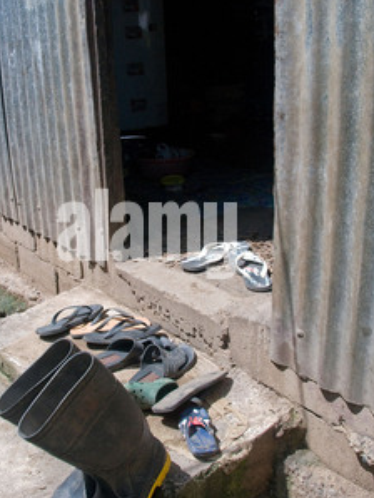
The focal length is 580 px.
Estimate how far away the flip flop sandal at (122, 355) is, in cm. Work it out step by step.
Edge pixels: (105, 367), (139, 342)
True span: about 24.0 cm
Span in the image = sqrt((139 - 105)^2 + (367 - 342)^2) = 42 px
Depth = focal length * true span / span in the image = 580 * 24.0 / 42 = 331.4 cm
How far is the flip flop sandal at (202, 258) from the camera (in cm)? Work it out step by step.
Edge pixels: (181, 267), (228, 249)
True span: about 32.6 cm
Span in the image = sqrt((228 - 181)^2 + (267 - 249)^2) = 50 px
Depth = focal length * true span / span in the image = 580 * 32.6 / 50 = 378.2 cm
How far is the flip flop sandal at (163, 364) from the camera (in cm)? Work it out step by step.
Edge pixels: (130, 381), (195, 353)
True span: about 38.1 cm
Span in the image = sqrt((195 - 130)^2 + (381 - 353)^2) = 71 px
Depth = focal length * true span / span in the image = 580 * 38.1 / 71 = 311.2 cm
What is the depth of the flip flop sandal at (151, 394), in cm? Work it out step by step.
Edge pixels: (141, 408), (175, 381)
True span: about 21.3 cm
Span in the image = sqrt((175 - 141)^2 + (408 - 381)^2) = 43 px
Depth = focal length * true span / span in the image = 580 * 21.3 / 43 = 287.3 cm
